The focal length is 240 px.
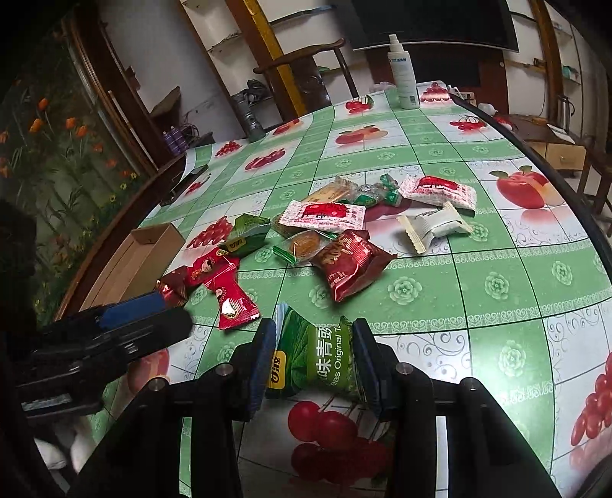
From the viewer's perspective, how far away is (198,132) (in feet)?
4.970

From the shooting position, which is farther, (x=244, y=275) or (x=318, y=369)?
(x=244, y=275)

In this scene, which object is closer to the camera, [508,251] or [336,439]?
[336,439]

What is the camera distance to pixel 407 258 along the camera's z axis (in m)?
0.166

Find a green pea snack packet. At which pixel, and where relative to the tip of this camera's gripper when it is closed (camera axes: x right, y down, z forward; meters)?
(318,358), offset (0.002, 0.010, -0.020)

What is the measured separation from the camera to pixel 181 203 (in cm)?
45.3

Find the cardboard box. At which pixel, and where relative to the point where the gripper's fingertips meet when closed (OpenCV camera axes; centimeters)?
[134, 261], offset (-34.3, -4.2, 23.0)

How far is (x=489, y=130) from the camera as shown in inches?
9.58

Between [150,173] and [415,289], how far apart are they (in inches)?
65.39

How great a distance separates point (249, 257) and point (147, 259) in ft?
0.503

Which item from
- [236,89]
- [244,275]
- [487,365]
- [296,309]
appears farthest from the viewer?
[236,89]

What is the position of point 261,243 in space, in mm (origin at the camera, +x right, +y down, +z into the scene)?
(-50, -21, 232)

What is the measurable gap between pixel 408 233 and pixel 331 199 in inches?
3.75

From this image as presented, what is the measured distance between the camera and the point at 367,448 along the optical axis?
0.311 feet

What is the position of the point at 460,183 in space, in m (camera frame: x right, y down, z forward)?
(0.152, -0.083, 0.196)

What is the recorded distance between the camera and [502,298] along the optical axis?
0.380ft

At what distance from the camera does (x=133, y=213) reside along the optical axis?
3.464 feet

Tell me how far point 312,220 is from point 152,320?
148 mm

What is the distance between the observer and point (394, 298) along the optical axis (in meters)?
0.150
